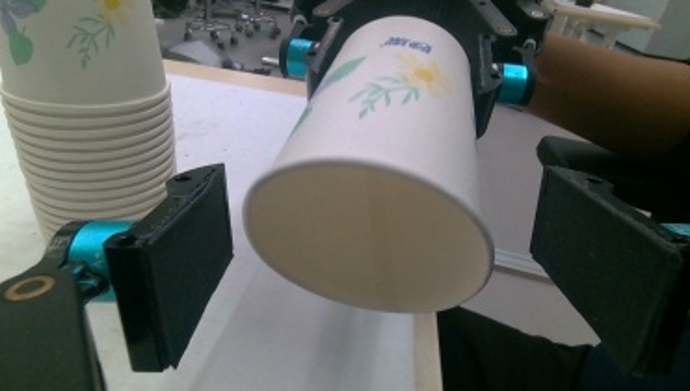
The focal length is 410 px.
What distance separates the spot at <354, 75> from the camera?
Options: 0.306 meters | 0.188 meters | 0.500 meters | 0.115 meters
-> 0.115 meters
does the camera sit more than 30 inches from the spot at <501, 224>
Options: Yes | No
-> Yes
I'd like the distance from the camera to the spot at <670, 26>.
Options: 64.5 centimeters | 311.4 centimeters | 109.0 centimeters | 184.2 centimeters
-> 311.4 centimeters
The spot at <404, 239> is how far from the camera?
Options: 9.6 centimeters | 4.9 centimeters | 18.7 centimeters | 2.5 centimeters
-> 9.6 centimeters
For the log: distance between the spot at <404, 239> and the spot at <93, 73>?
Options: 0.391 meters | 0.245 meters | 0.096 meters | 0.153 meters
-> 0.153 meters
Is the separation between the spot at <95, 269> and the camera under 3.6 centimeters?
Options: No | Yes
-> No
